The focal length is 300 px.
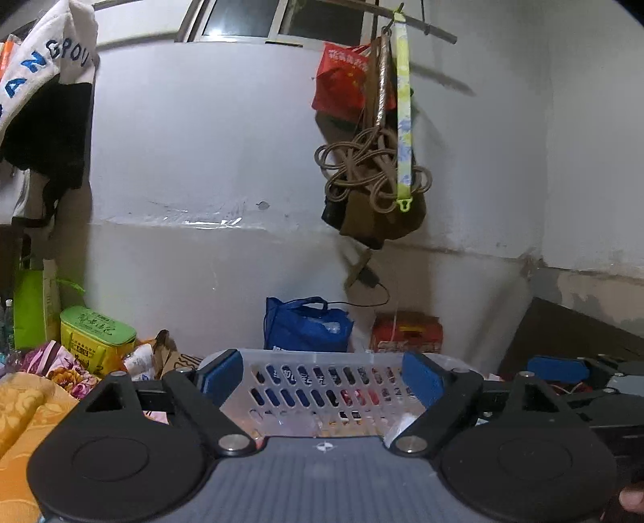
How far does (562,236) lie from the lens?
97.1 centimetres

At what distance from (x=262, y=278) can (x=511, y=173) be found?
1084mm

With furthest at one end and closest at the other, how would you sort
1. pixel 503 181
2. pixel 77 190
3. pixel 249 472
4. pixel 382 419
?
1. pixel 503 181
2. pixel 77 190
3. pixel 382 419
4. pixel 249 472

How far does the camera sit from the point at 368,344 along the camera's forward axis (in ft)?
3.420

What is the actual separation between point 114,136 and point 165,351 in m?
0.774

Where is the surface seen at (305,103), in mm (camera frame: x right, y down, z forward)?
(-52, -593, 851)

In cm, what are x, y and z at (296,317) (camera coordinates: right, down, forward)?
(-7.3, 9.2, 85.5)

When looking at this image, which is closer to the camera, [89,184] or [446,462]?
[446,462]

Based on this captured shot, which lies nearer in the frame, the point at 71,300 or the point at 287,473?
the point at 287,473

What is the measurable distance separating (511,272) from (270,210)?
3.282 ft

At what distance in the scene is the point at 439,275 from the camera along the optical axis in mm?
1038

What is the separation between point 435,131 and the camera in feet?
3.059

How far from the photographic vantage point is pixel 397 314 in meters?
1.035

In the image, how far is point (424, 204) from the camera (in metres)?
0.769

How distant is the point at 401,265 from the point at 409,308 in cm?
16.0

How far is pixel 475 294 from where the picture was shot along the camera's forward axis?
1080 mm

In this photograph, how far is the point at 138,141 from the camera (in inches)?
30.66

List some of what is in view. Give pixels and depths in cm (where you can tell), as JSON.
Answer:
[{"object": "blue bag", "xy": [306, 326], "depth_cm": 84.3}, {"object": "clear slotted basket", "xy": [322, 386]}]
